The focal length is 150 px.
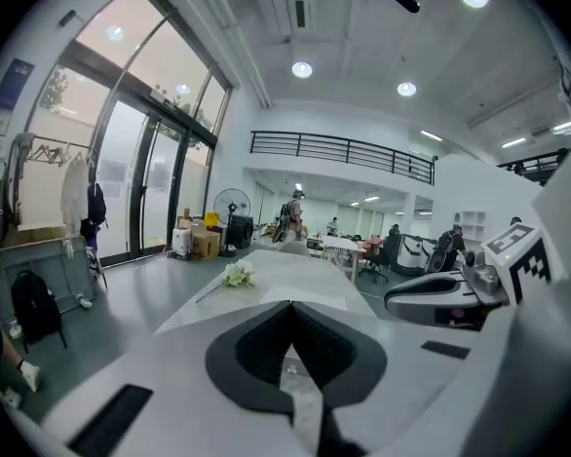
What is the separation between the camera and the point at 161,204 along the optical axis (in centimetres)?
227.0

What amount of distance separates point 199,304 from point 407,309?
1.737 ft

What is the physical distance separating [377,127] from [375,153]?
1068 mm

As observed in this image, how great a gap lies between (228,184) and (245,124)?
6.625 feet

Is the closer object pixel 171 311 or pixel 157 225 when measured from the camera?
pixel 171 311

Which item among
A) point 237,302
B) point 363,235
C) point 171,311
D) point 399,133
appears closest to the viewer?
point 237,302

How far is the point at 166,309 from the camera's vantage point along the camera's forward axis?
1.20 metres

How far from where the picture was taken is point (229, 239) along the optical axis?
12.204 feet

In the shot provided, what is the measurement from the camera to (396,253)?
3.49 metres

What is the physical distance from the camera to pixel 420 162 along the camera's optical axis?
377.0 cm

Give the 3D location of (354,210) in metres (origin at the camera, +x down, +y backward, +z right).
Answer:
(-0.922, -7.189, 3.570)

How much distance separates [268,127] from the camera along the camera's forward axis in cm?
447.4

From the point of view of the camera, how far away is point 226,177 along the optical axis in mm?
3763

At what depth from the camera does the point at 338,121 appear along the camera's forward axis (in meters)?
4.10

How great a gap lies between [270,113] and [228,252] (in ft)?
15.93

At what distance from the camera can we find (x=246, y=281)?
595 mm

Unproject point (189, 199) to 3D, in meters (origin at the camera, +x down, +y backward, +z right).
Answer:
(-0.657, -2.962, -2.154)

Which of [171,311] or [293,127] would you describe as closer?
[171,311]

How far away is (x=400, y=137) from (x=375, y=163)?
160.5 cm

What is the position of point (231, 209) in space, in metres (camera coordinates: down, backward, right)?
(-0.423, -3.080, -1.171)

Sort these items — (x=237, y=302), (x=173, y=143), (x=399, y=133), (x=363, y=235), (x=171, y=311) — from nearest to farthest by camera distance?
1. (x=237, y=302)
2. (x=171, y=311)
3. (x=173, y=143)
4. (x=399, y=133)
5. (x=363, y=235)

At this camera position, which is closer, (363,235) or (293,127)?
(293,127)

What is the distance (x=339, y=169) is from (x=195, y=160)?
3.87m
